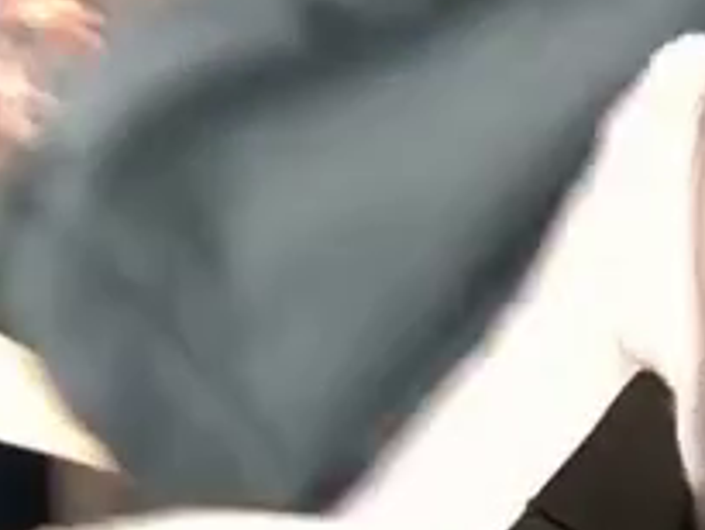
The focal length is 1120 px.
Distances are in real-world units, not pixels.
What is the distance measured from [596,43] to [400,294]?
0.205ft

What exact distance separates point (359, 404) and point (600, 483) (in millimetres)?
159

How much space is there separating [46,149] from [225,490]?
0.292 ft

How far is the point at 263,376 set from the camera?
251 mm

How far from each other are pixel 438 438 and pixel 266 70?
8.9cm

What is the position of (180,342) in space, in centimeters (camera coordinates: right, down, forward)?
(-3.6, 1.7, 26.5)

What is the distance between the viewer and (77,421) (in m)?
0.277

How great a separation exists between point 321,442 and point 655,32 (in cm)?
10.8

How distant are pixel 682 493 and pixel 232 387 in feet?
0.620

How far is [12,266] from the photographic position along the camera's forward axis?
0.282 m

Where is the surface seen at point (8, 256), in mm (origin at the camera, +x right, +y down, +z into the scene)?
(-77, -2, 282)

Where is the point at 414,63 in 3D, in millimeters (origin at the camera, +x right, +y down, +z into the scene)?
(13, -42, 233)

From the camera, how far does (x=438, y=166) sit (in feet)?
0.705

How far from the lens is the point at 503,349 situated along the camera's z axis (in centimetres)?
20.7

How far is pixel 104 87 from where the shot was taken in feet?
0.878

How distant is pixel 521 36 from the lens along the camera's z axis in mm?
213

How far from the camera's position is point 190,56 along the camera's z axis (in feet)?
0.832

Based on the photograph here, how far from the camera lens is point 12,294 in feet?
0.928
